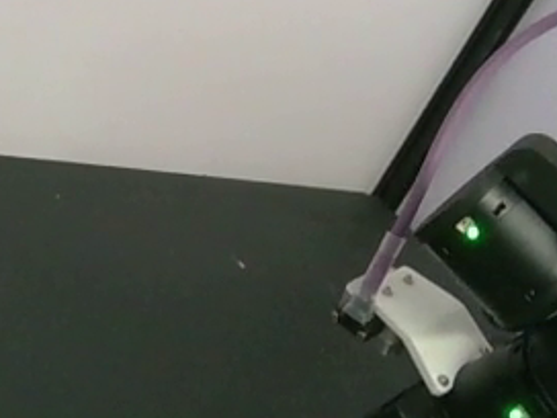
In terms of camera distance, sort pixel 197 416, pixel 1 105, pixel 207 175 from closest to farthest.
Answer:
pixel 197 416 → pixel 1 105 → pixel 207 175

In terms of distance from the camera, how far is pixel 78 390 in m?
0.51

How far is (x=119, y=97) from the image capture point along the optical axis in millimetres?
763

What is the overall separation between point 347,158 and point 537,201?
2.136 feet

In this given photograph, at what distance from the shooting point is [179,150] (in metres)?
0.84

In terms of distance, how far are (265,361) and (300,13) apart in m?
0.37

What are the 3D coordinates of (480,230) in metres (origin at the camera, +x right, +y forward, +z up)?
(0.081, 0.349, -0.009)

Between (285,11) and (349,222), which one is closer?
(285,11)

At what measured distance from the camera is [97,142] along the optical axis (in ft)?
2.56

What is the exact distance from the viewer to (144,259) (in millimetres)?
668

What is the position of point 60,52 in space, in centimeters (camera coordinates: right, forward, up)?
(-19.4, 69.8, 14.0)

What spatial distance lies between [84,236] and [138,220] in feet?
0.23

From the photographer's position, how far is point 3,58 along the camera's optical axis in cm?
67.1

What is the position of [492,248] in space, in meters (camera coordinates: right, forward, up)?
(0.086, 0.349, -0.017)

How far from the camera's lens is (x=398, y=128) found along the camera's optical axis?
100.7cm

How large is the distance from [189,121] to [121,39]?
0.13 metres

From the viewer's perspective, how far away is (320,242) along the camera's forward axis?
84.5 centimetres

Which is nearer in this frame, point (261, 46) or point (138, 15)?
point (138, 15)

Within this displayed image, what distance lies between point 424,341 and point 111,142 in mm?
457

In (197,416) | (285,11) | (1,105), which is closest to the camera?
(197,416)

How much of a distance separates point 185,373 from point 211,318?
7.8cm

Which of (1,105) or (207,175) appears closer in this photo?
(1,105)

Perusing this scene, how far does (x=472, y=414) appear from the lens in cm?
39.9
